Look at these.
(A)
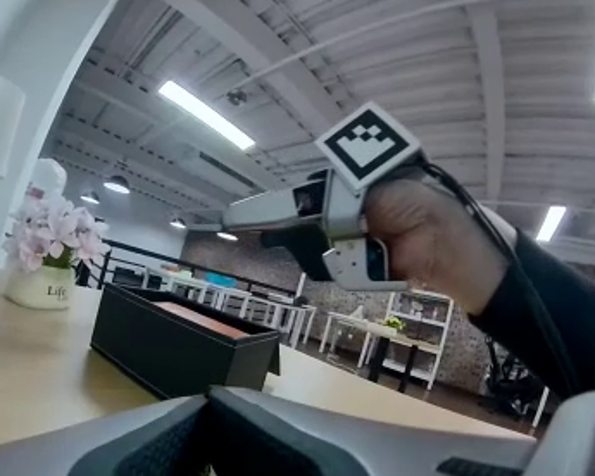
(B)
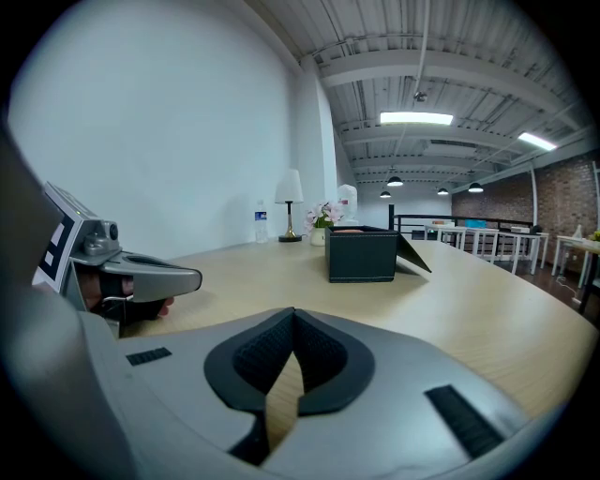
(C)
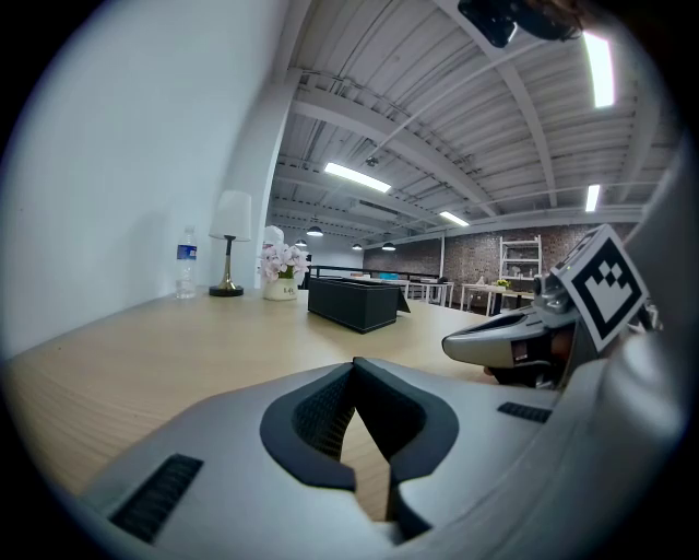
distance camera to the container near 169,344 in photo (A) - 0.22 m.
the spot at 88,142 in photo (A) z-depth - 3.30 m.
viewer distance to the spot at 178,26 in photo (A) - 1.84 m.
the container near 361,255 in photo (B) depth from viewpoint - 0.23 m.
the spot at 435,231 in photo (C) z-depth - 4.49 m.
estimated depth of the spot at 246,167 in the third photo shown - 0.91 m.
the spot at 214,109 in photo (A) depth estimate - 2.26 m.
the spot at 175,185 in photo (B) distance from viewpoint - 0.42 m.
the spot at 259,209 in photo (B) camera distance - 0.72 m.
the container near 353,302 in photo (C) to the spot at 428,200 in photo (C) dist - 4.48 m.
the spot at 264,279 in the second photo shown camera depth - 0.28 m.
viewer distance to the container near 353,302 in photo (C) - 0.32 m.
